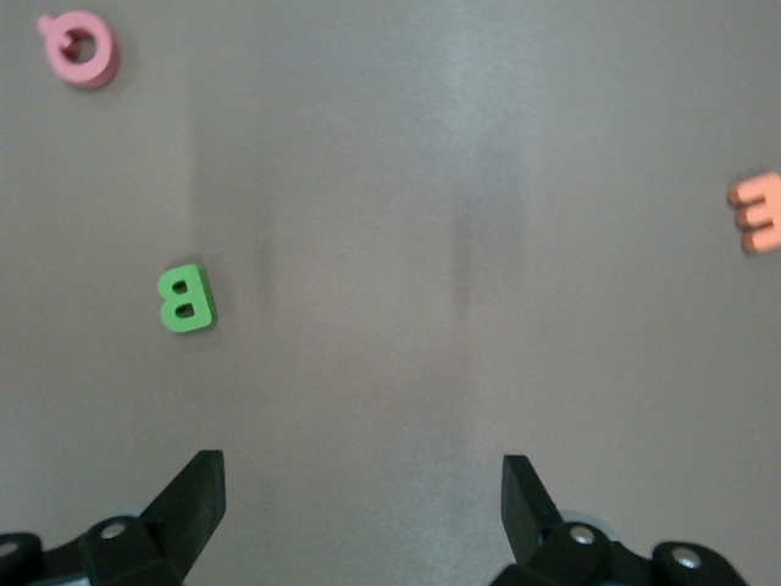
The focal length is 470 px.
Q1. How far in front of the end effector tip, along its axis, is the small green foam letter?
A1. 0.077 m

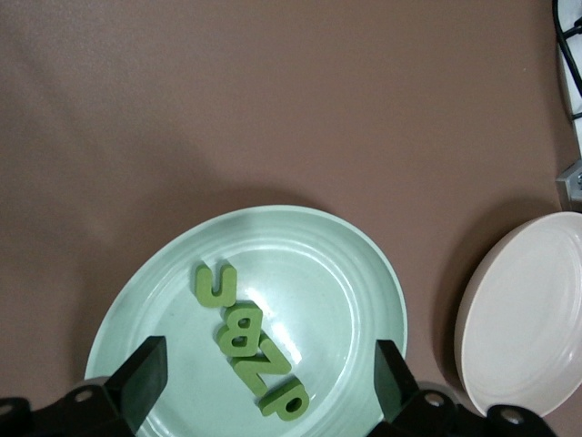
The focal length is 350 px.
Q2. How far in front of the end effector tip, along its axis, is the green letter @ (225, 298)?
A2. 0.043 m

